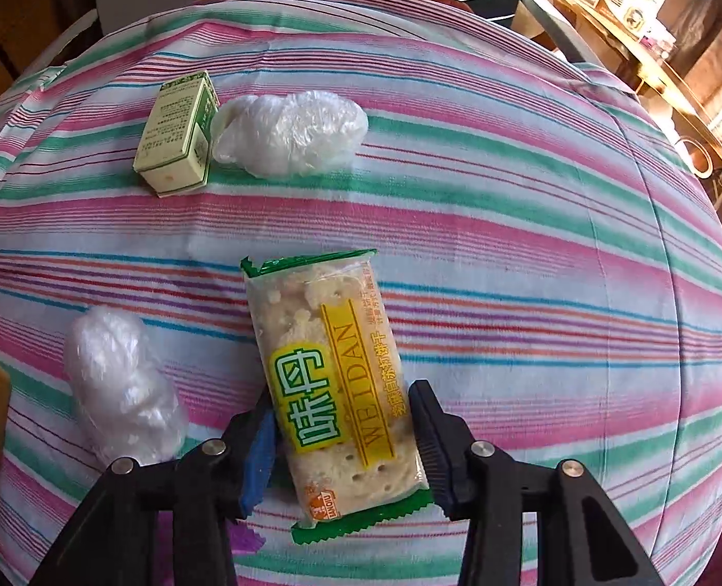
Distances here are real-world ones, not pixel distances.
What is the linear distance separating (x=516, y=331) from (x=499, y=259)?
36 mm

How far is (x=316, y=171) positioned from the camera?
0.14m

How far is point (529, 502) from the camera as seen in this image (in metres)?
0.06

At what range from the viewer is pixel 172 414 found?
98 mm

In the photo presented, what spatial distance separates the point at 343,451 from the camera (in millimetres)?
98

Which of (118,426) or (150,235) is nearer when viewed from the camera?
(118,426)

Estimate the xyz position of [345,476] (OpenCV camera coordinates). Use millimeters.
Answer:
(-5, 62, 95)

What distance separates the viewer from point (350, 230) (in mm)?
144

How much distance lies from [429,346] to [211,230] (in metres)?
0.11

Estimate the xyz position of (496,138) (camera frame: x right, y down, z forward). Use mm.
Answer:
(86, -98, 172)

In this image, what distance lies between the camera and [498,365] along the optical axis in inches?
5.11

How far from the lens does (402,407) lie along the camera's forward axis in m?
0.11

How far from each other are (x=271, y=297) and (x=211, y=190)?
7.9 centimetres

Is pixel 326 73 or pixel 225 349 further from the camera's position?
pixel 326 73

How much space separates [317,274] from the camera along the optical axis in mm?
116

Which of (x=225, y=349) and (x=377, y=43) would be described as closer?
(x=225, y=349)

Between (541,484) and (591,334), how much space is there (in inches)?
4.30
